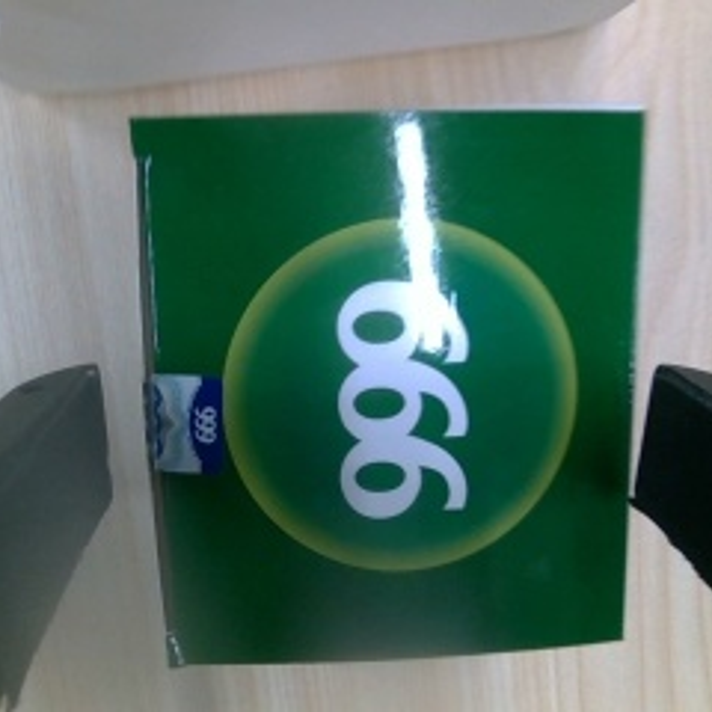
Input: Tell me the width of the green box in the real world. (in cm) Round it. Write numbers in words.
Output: Seven centimetres
